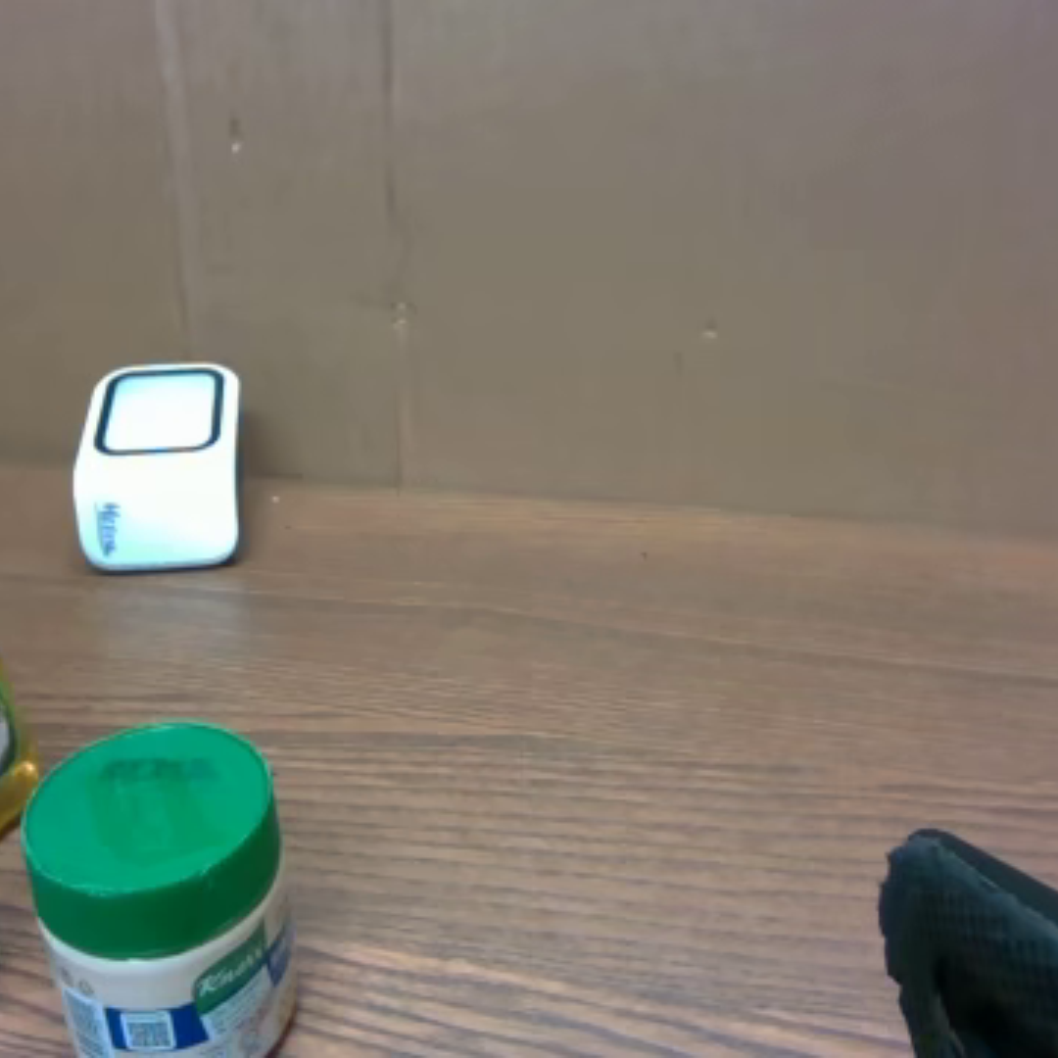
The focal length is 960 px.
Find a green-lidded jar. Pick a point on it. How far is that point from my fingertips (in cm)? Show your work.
Where the fingertips would meet: at (427, 875), depth: about 9.5 cm
Green-lidded jar: at (154, 824), depth: about 24.7 cm
Ahead = object depth - fingertip depth = 24.7 - 9.5 = 15.2 cm
Right of the fingertips: about -7.1 cm
Down from the fingertips: about 4.3 cm
Total distance = sqrt(ahead^2 + right^2 + down^2) = sqrt(15.2^2 + (-7.1)^2 + 4.3^2) = 17.3 cm
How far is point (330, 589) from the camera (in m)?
0.528
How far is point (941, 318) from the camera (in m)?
0.535
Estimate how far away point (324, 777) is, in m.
0.387
